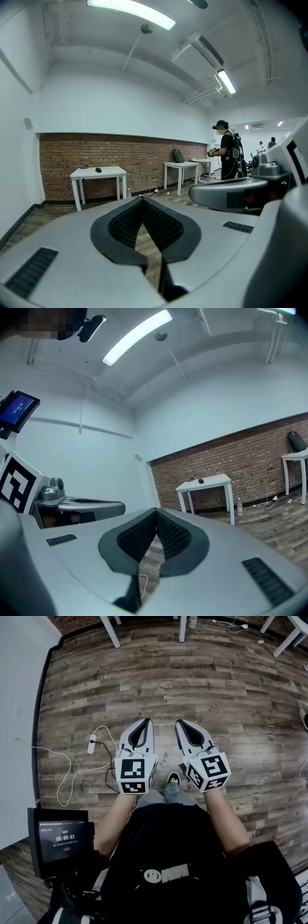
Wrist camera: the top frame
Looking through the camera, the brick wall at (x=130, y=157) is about 6.5ft away.
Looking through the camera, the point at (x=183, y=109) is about 9.4ft away.
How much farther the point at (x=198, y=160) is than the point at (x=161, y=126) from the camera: 2.3ft.
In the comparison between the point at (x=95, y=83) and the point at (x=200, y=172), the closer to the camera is the point at (x=95, y=83).
